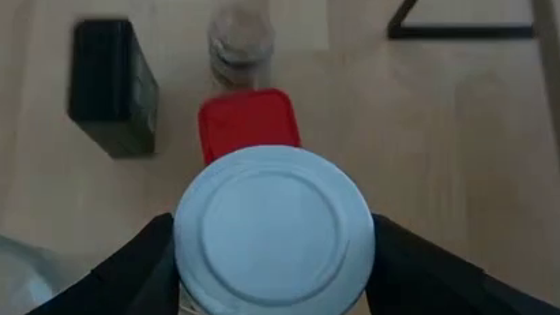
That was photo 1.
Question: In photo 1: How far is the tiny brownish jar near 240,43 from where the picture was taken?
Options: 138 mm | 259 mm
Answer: 259 mm

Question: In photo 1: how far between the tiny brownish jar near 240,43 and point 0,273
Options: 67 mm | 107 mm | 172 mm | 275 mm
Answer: 172 mm

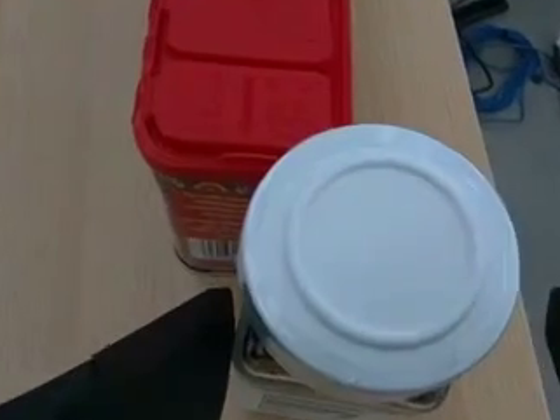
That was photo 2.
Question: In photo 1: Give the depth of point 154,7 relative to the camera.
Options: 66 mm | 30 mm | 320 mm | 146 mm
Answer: 320 mm

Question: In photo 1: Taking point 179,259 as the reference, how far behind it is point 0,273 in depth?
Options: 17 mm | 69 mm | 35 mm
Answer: 69 mm

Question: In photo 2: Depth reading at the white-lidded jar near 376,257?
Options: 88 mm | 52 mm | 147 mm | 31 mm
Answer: 88 mm

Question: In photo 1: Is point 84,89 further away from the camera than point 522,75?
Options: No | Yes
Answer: No

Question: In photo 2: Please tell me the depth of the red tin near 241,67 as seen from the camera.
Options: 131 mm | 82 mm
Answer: 131 mm

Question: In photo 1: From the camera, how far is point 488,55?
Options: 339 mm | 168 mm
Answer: 339 mm

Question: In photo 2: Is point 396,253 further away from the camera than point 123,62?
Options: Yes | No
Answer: No

